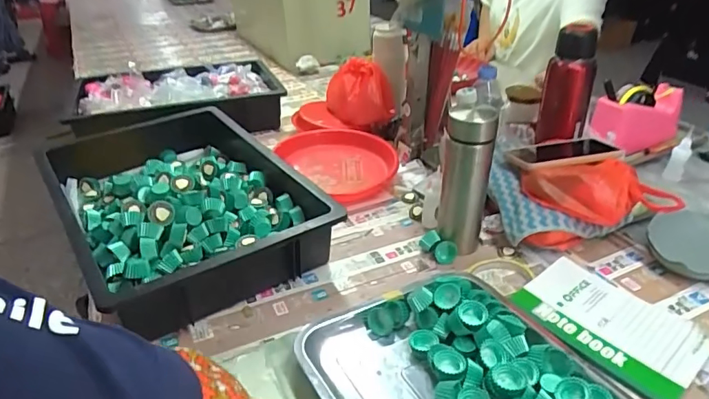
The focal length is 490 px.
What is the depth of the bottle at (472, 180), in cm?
69.2
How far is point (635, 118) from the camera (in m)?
0.94
